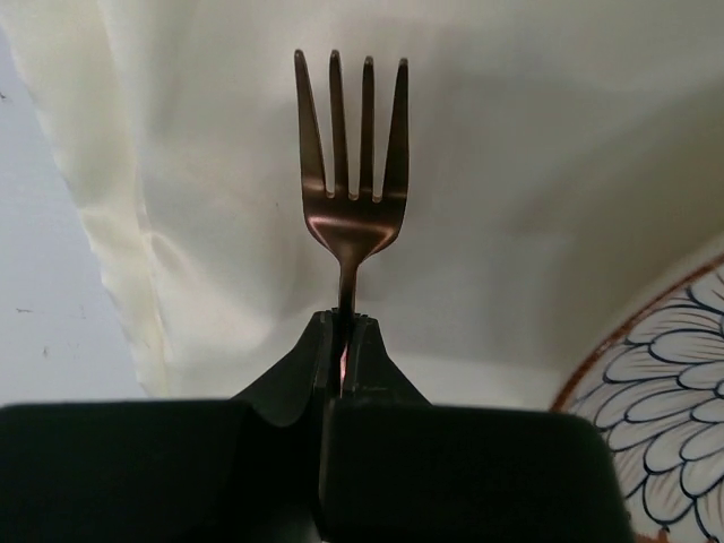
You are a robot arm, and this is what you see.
The patterned plate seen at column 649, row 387: left or right of the hand? Answer in a sentence. -> For the patterned plate, it's right.
How far are the fingers' ends from the fork? A rough figure will do. Answer in a sentence. -> Distance is 5 centimetres.
Estimate the camera's range to the patterned plate. A rough figure will do. Tell me briefly. -> Depth: 16 centimetres.
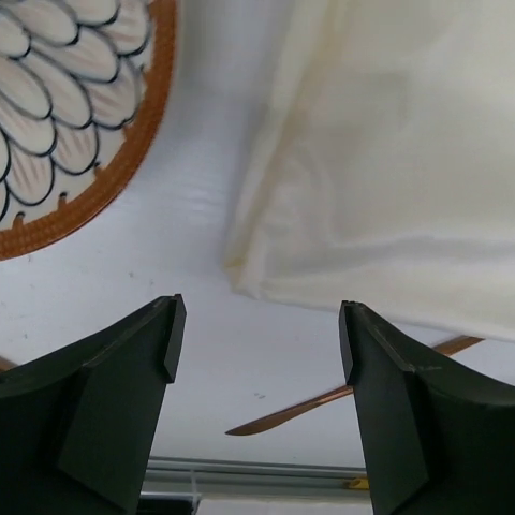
The patterned plate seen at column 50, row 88: left or right of the hand? Answer in a sentence. -> For the patterned plate, it's left.
Estimate the camera's range to the patterned plate. A rough figure will do. Tell me briefly. -> Depth: 17 centimetres.
